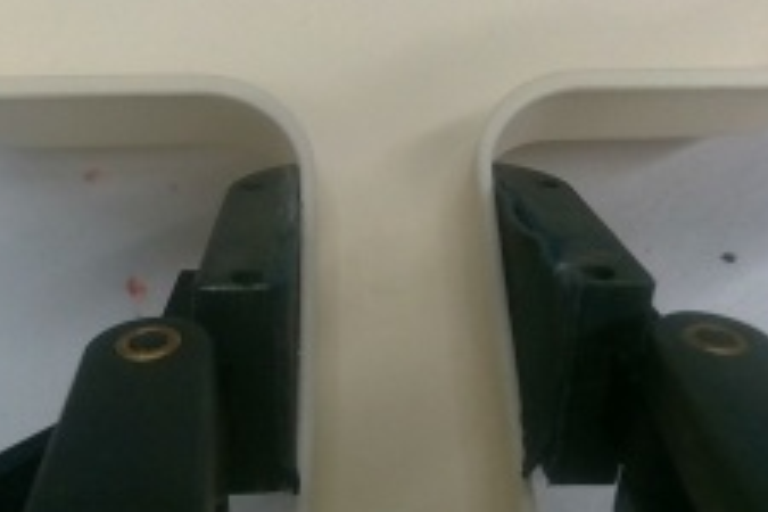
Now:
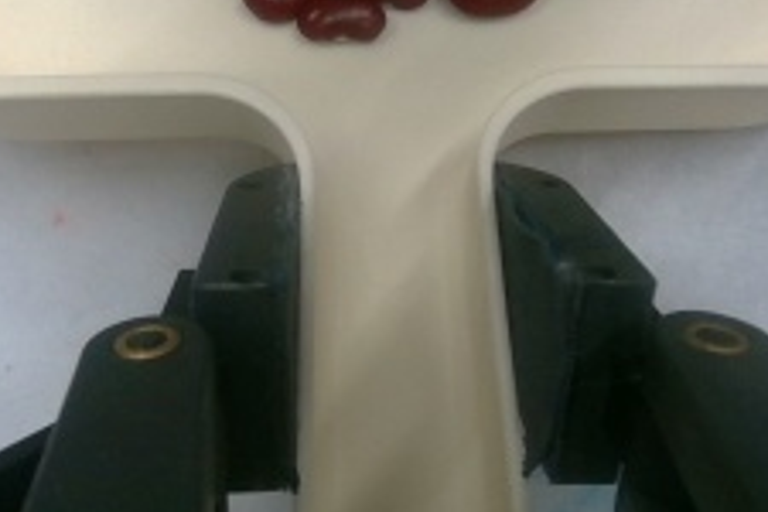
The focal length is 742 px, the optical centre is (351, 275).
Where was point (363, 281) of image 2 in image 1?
moved
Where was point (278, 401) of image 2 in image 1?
on the gripper
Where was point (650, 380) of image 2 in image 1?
on the gripper
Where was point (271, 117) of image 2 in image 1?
moved
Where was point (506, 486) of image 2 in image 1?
moved
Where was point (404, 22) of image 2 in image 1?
moved
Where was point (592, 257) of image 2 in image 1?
on the gripper
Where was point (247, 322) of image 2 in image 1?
on the gripper
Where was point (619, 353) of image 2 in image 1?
on the gripper
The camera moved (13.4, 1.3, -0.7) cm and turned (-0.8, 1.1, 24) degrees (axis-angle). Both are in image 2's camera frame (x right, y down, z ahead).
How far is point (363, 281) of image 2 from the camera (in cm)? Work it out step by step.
In image 1: it moved, so can't triangulate
Depth by eye ≈ 10.1 cm
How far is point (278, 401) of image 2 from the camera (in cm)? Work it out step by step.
In image 1: it moves with the camera, so can't triangulate
Depth by eye ≈ 6.5 cm
